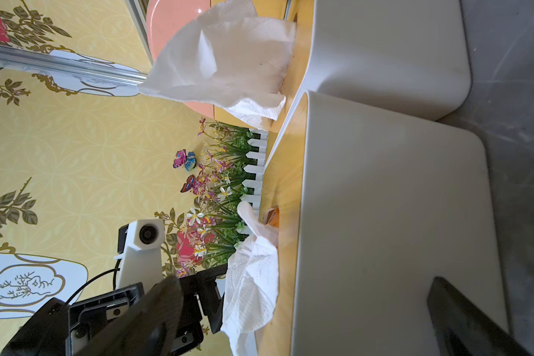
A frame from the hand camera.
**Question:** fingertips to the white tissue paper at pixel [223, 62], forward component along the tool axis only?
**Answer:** 10.7 centimeters.

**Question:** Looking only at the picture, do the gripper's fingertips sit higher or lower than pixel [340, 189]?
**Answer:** Lower.

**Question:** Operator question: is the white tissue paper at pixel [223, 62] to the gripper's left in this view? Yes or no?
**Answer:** Yes.

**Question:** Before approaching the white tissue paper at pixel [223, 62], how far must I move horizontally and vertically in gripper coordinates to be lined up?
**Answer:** 5.2 centimeters to the left, 6.0 centimeters up.

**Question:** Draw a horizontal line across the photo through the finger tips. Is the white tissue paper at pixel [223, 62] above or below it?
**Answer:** Above.

